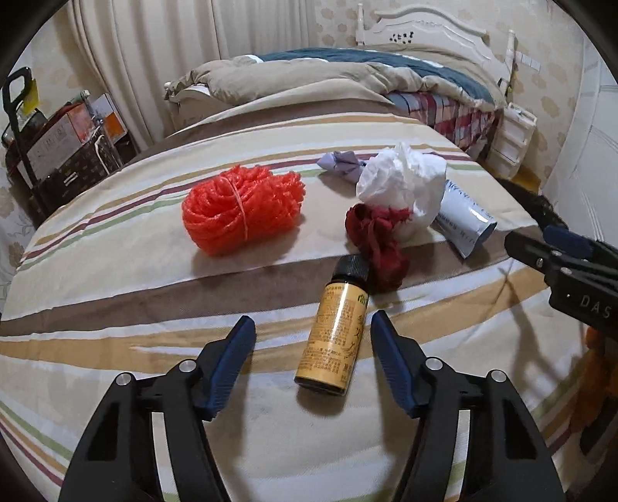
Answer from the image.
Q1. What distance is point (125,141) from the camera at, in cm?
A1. 112.8 centimeters

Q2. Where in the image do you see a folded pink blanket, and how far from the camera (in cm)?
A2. No folded pink blanket in view, so I can't say.

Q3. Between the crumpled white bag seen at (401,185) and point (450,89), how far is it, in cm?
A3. 78.5 centimeters

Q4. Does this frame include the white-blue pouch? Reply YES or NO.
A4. YES

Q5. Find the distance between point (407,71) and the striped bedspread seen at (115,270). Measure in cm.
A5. 71.0 centimeters

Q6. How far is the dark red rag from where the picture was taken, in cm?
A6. 12.2 centimeters

